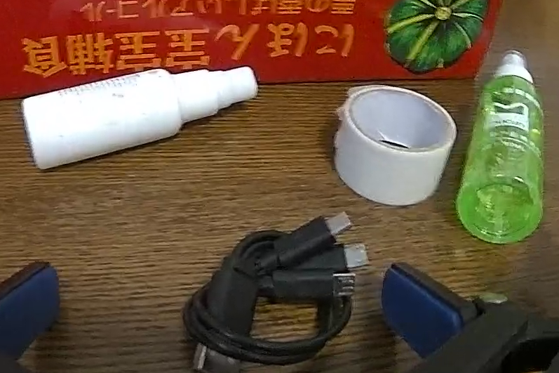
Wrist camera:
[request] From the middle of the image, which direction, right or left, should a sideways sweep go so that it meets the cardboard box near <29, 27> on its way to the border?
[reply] Left.
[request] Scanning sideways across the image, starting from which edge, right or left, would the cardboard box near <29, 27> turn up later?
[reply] Right.
